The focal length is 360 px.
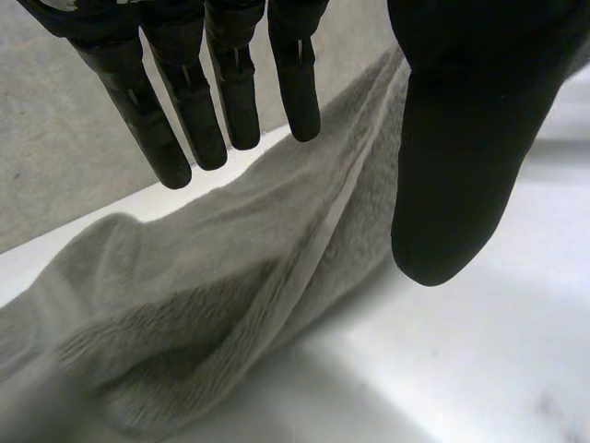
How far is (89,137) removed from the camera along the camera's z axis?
1.993ft

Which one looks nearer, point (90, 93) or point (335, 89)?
point (90, 93)

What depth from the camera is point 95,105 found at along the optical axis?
0.60 metres

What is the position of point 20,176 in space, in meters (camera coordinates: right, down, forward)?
(-0.436, -0.076, 0.568)

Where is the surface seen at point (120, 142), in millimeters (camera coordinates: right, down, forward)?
(-310, -145, 635)

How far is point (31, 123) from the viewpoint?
559 millimetres

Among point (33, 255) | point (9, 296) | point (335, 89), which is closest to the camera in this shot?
point (9, 296)

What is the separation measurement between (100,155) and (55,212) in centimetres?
12.1

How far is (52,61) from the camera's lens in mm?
555

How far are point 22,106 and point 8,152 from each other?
74 millimetres

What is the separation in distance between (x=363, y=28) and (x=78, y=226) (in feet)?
2.48

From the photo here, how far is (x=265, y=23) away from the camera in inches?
28.66

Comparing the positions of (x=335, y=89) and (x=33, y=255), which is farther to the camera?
(x=335, y=89)

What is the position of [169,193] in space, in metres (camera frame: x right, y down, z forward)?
(-0.209, -0.051, 0.595)

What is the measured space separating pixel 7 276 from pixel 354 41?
0.82 meters

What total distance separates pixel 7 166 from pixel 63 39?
0.21 metres

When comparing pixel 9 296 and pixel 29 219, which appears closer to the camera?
pixel 9 296

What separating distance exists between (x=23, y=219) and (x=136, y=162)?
199 millimetres

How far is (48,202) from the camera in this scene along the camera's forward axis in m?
0.60

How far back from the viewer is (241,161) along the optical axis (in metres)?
0.63

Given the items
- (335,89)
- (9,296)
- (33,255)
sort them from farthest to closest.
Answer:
(335,89), (33,255), (9,296)

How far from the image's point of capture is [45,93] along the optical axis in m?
0.56

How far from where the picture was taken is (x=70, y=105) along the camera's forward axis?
582 mm
